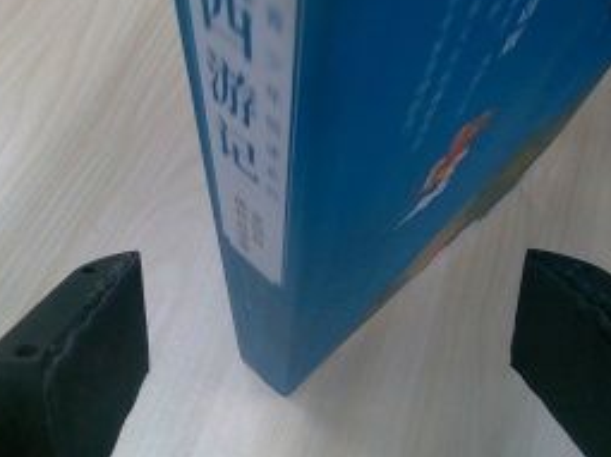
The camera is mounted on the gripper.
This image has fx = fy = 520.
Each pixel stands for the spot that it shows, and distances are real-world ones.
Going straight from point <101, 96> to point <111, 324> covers 25.9 cm.
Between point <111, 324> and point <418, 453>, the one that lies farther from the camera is point <418, 453>.
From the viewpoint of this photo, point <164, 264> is 25.4 cm away.
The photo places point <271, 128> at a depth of 7.5 cm.
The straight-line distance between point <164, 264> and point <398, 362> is 12.2 cm.
